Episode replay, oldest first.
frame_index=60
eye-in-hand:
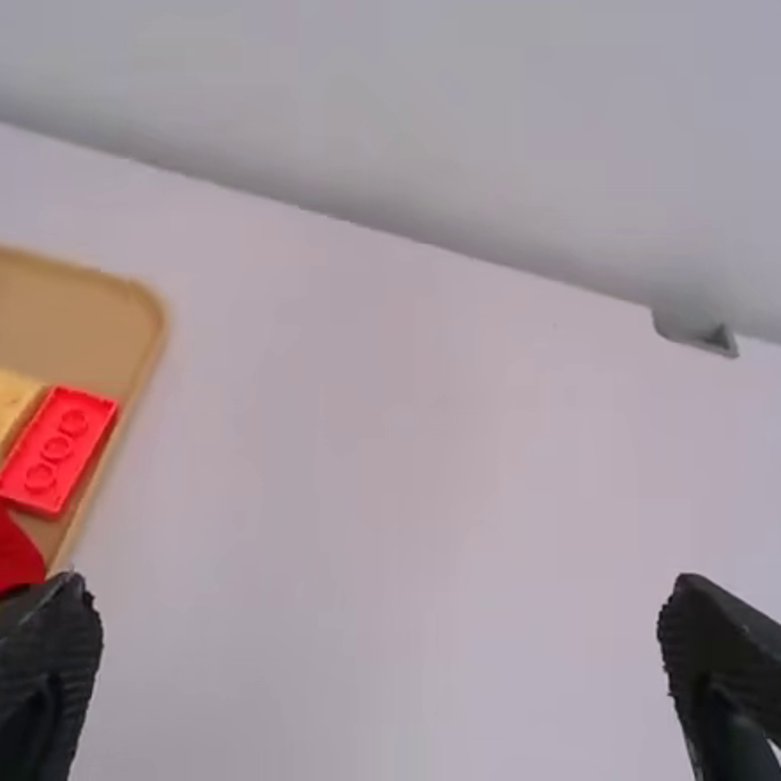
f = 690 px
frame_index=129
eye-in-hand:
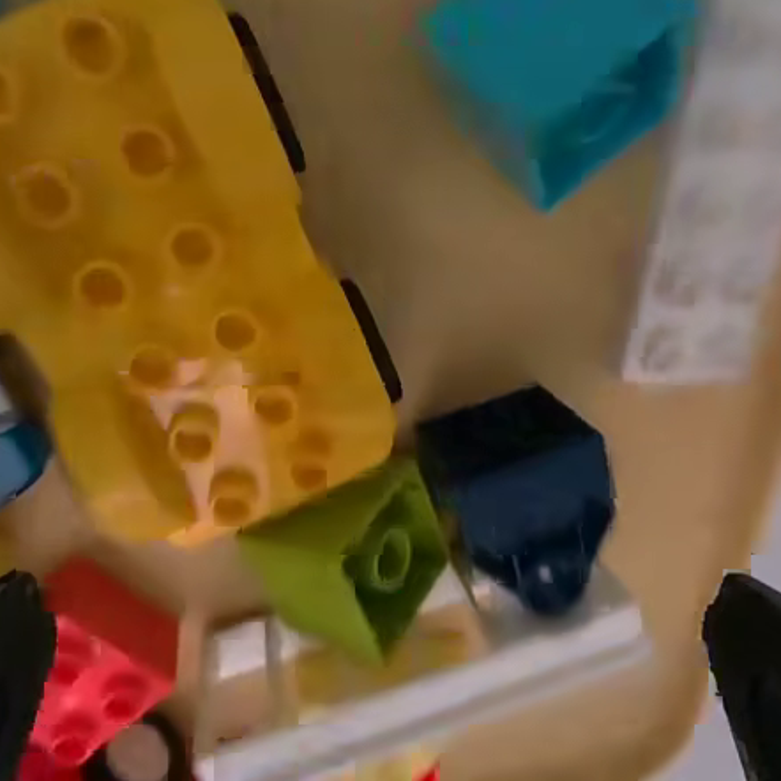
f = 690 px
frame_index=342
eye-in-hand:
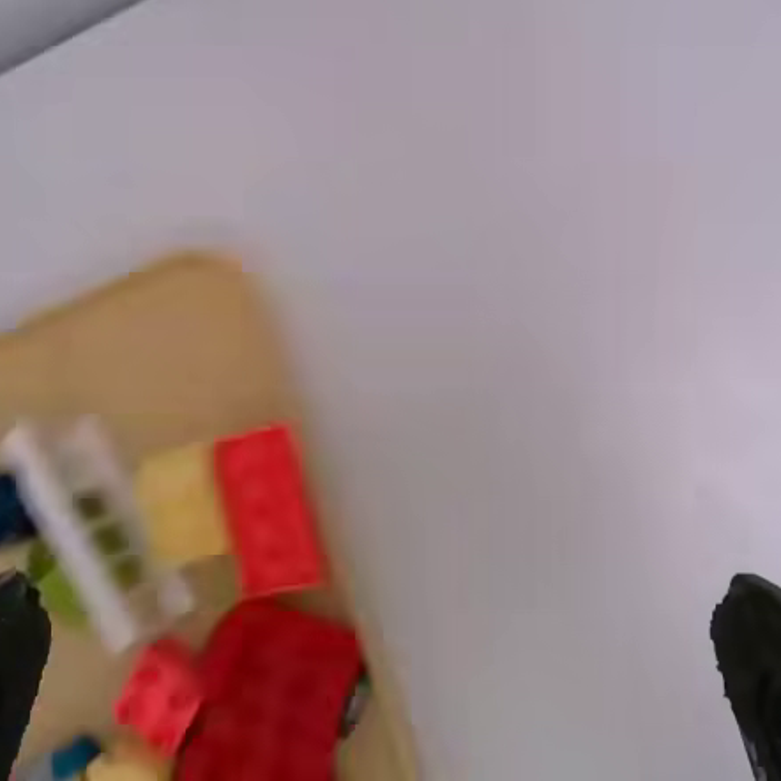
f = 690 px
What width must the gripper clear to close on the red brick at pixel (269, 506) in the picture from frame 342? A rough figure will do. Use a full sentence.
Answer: The real width of the red brick at pixel (269, 506) in the picture from frame 342 is roughly 3 cm.
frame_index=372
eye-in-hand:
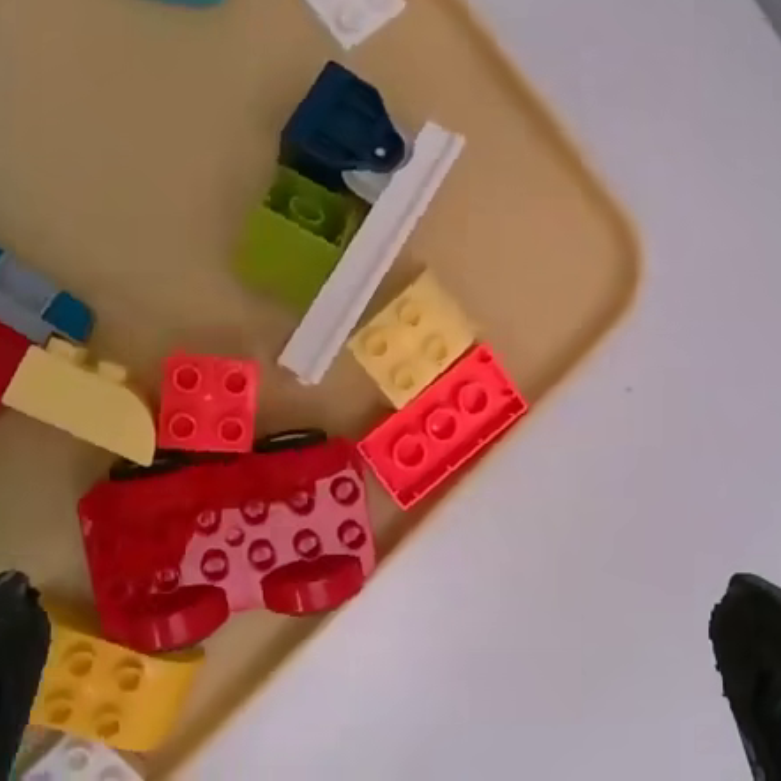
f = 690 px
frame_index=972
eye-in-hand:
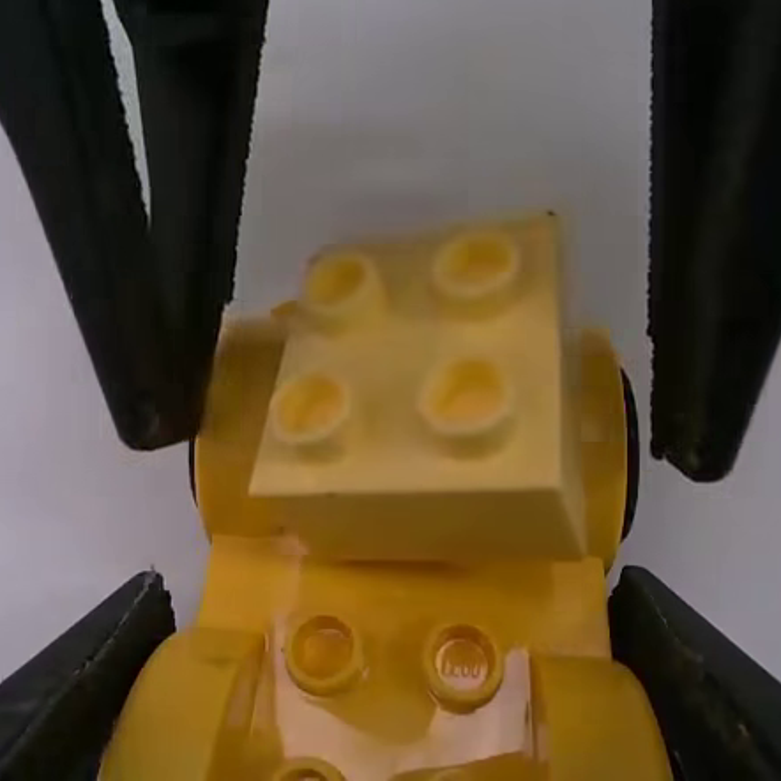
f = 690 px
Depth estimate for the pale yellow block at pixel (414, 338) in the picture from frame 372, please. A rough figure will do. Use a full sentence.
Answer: The pale yellow block at pixel (414, 338) in the picture from frame 372 is at a depth of 25 cm.
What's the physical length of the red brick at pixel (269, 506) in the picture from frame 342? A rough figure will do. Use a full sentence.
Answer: The real-world length of the red brick at pixel (269, 506) in the picture from frame 342 comes to approximately 6 cm.
